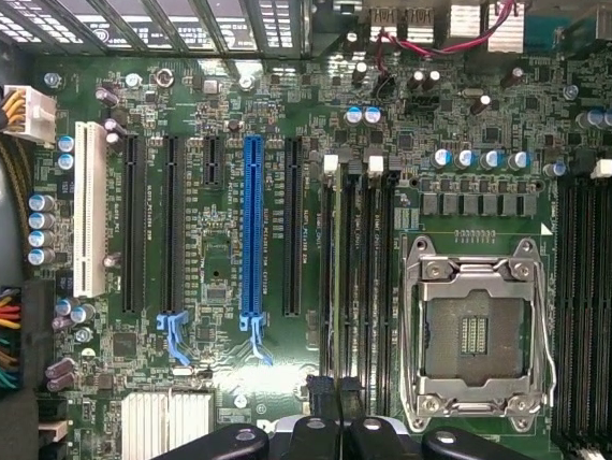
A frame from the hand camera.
> Can you tell how far point <583, 391> is from the camera (inches)? No need to be exact. Say it as you would aloud.
nine inches
> Where along the depth axis is point <382, 271>, counting from the camera (inches)? No need to be exact. Say it as you would aloud.
nine inches
> How much distance separates the camera from point <85, 417> (inches)? No need to be exact. Say it as you would aloud.
nine inches
